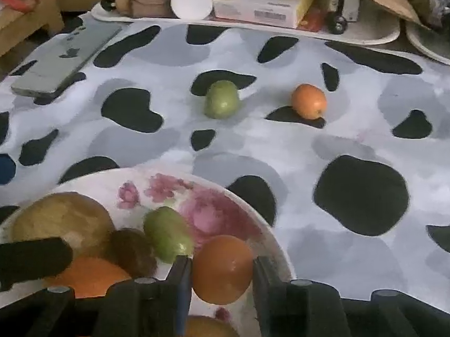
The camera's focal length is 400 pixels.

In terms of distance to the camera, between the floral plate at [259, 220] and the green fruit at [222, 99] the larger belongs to the green fruit.
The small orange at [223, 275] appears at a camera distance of 13.3 cm.
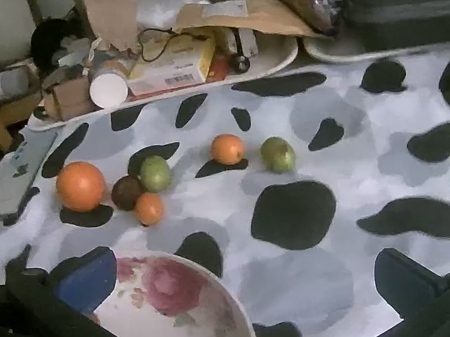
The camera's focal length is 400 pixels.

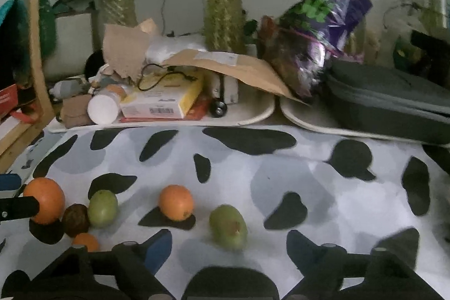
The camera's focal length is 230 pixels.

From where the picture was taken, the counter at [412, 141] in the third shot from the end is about 30.4 cm away.
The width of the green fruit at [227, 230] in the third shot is 2.8 cm.
